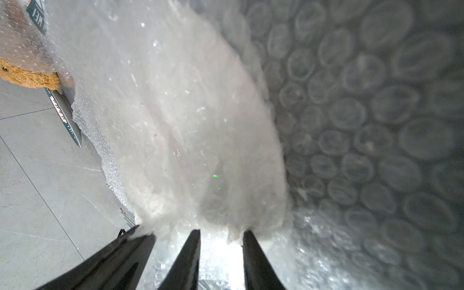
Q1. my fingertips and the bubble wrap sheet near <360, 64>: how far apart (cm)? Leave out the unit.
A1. 9.5

